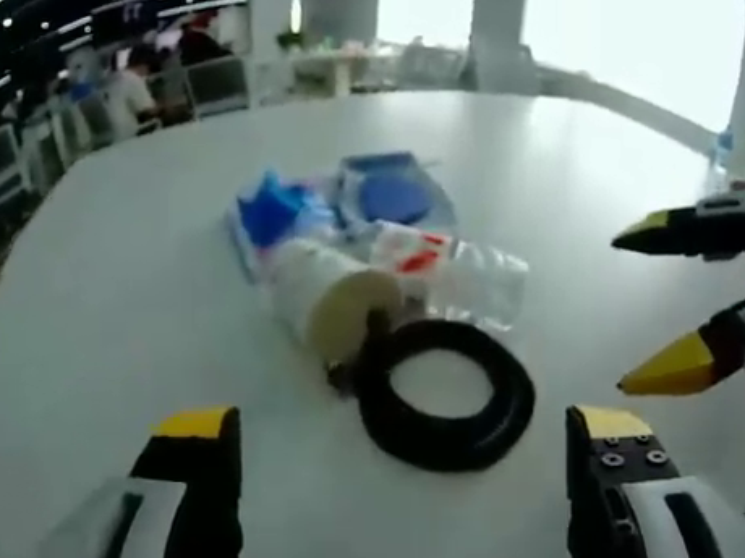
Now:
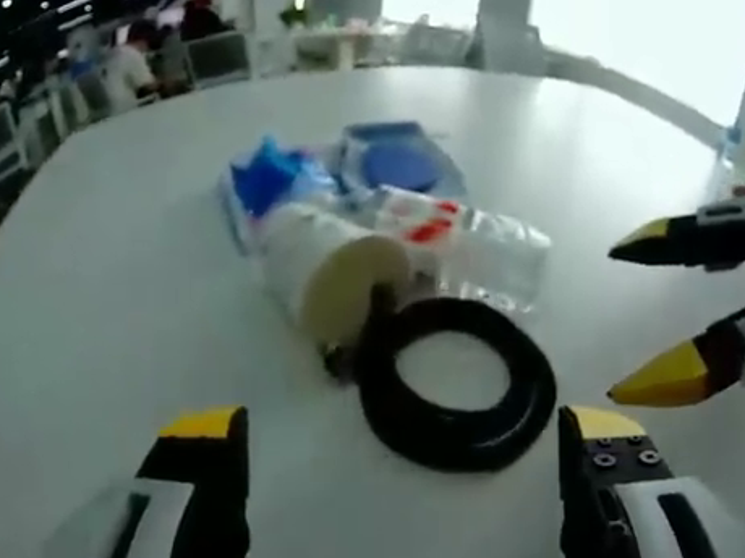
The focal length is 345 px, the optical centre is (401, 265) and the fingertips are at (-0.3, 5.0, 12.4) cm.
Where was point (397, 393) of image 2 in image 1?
[391, 404]
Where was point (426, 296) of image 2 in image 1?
[417, 318]
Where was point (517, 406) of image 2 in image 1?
[498, 413]
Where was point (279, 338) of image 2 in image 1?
[285, 359]
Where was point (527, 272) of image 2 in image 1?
[507, 295]
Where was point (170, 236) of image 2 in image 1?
[182, 265]
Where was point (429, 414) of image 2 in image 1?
[421, 422]
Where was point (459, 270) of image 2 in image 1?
[445, 296]
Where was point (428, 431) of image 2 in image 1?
[420, 437]
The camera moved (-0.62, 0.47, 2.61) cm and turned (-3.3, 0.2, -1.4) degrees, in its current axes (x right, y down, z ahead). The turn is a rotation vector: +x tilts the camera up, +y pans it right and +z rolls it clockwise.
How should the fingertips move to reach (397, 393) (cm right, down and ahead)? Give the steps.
Match in image 1: (391, 404)
Lens distortion: too large to triangulate
Depth ≈ 16.3 cm
Right of the camera ≈ -0.2 cm
Down from the camera ≈ 6.4 cm
From the fingertips = (right, down, depth) - fingertips = (-0.2, 6.4, 16.3) - (-0.3, 5.0, 12.4) = (0.1, 1.4, 3.9) cm
Between the fingers? no
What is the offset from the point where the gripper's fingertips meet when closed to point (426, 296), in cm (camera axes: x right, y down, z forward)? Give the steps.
Match in image 1: (417, 318)
Lens distortion: small
Without the rotation = (417, 318) rotated by (3.3, -0.2, 1.4) degrees = (415, 298)
Parallax in x = 415 - 426 = -11 px
Pixels from centre = 415 - 401 = 14 px
Depth = (focal length * move right - pixels from centre * move ahead) / parallax = (345 * (-0.62) - 14 * 2.61) / (-11) = (-213.9 - 36.54) / (-11) = -250.44 / (-11) = 22.8 cm
Right of the camera = (x - centre x) * depth / focal length = (426 - 401) * 22.8 / 345 = 1.7 cm
Down from the camera = (y - centre y) * depth / focal length = (296 - 265) * 22.8 / 345 = 2.0 cm
From the fingertips = (right, down, depth) - fingertips = (1.7, 2.0, 22.8) - (-0.3, 5.0, 12.4) = (2.0, -3.0, 10.4) cm
Between the fingers? no
